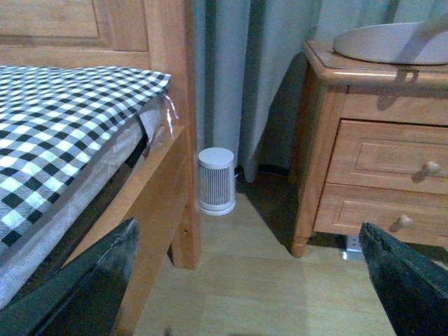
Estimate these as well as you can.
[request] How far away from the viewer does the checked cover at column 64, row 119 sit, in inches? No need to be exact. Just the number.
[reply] 10
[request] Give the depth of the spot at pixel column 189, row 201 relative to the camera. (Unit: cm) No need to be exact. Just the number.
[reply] 56
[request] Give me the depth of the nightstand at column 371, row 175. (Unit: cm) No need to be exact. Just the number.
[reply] 57
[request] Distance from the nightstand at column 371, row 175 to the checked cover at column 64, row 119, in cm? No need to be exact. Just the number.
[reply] 55
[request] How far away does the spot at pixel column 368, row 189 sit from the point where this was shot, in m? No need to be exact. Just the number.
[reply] 0.59
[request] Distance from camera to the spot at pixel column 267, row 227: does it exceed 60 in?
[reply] No
